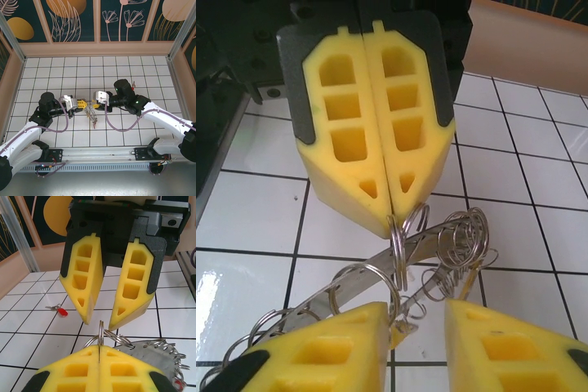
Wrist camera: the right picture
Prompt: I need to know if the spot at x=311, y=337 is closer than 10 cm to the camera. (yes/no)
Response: yes

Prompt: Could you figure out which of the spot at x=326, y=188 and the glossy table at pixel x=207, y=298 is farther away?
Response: glossy table at pixel x=207, y=298

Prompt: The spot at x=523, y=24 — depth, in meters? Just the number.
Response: 0.595

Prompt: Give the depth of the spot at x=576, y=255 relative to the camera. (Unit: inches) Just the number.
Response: 15.7

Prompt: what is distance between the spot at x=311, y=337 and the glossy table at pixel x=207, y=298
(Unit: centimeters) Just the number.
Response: 27.2

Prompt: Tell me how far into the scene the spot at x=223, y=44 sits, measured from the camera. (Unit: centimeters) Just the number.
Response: 11.9

